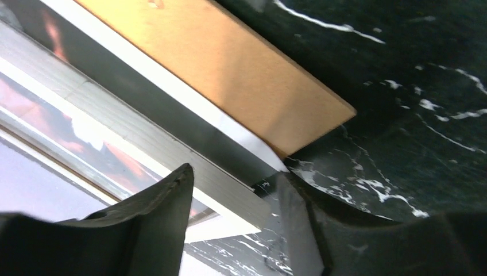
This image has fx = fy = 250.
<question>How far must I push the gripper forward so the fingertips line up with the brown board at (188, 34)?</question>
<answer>Approximately 1.0 centimeters.</answer>
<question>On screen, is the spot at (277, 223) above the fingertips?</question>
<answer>No.</answer>
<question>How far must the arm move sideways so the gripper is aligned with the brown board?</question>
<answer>Left by 1.7 centimeters.</answer>
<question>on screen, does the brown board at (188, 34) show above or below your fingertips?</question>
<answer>Above.</answer>
